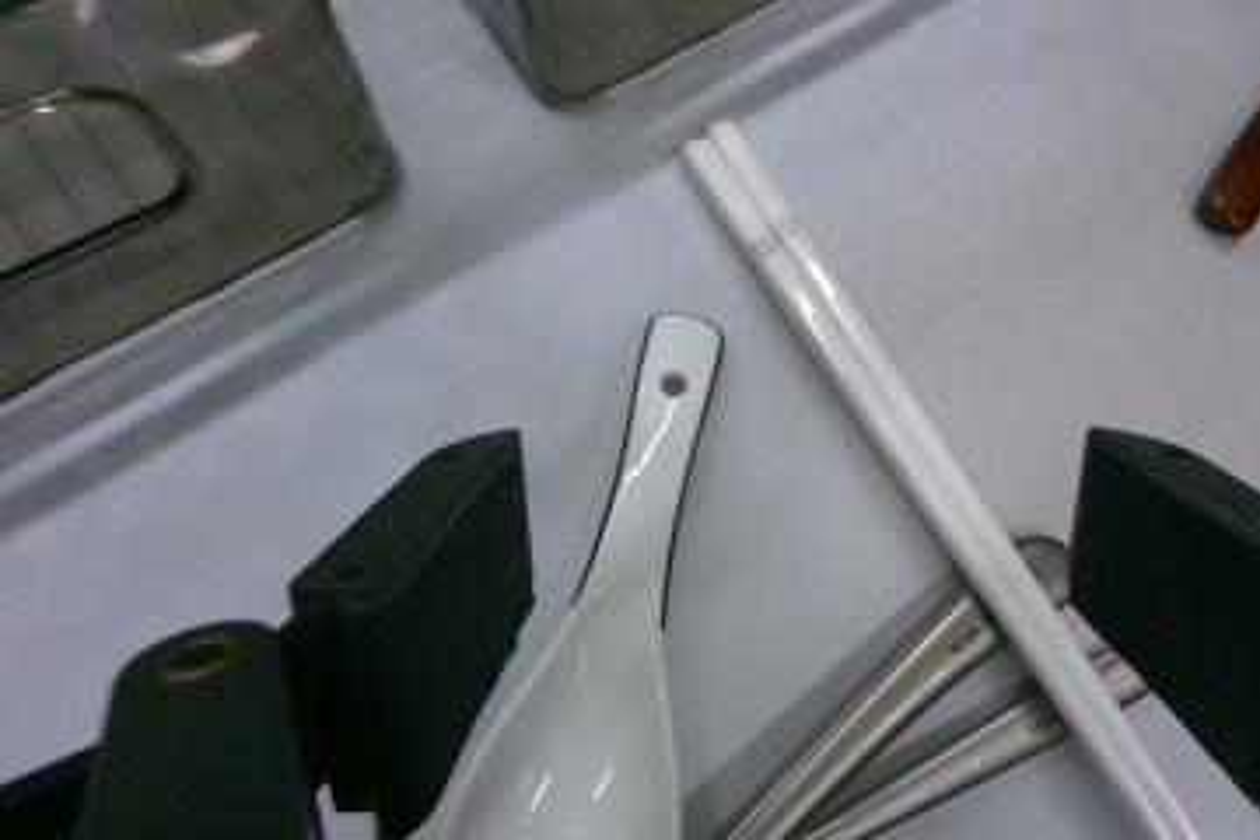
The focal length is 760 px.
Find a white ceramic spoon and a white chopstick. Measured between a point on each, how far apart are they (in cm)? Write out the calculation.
White ceramic spoon: pixel (568, 778), depth ≈ 15.1 cm
White chopstick: pixel (722, 169), depth ≈ 18.3 cm
Offset in the image plane ≈ 13.6 cm
Depth offset = 18.3 - 15.1 = 3.2 cm
Total distance = √(offset in the image plane² + depth offset²) = √(13.6² + 3.2²) = 14.0 cm
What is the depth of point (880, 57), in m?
0.202
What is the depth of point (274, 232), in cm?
15.3
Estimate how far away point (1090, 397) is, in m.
0.190
